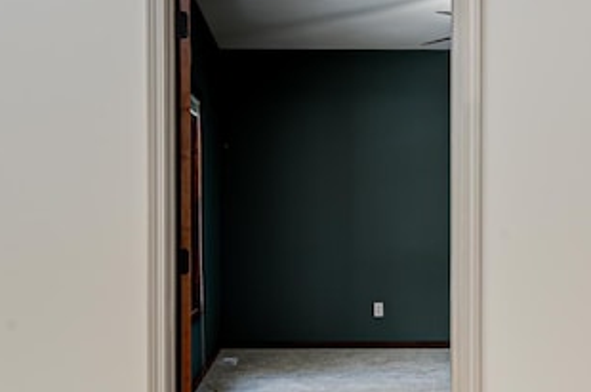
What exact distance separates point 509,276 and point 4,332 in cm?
158

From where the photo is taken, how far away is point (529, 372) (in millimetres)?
2265

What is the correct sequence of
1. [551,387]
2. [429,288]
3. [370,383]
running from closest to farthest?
[551,387] < [370,383] < [429,288]

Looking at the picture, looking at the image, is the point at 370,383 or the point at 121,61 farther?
the point at 370,383

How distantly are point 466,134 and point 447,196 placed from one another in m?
4.56

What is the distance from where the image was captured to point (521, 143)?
2287mm

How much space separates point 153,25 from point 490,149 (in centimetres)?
111

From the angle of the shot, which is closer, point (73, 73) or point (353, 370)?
point (73, 73)

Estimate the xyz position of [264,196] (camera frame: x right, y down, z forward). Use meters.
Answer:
(-0.28, 0.01, 6.84)

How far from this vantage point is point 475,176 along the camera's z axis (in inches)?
89.5

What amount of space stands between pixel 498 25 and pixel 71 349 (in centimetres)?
166

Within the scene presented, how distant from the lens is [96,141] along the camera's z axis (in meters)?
2.33

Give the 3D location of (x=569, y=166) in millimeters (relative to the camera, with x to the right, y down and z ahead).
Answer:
(850, -91, 2279)

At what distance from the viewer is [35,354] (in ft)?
7.56

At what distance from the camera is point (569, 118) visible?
228cm

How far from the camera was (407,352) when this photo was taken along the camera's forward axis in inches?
257

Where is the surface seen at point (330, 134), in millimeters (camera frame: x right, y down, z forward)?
(330, -566, 6860)

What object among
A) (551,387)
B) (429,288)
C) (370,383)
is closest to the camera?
(551,387)

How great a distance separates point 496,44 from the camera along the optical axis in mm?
2295

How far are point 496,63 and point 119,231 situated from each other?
1.28m

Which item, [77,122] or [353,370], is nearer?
[77,122]

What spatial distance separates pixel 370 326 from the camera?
6.77 metres

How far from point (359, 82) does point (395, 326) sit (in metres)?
2.27
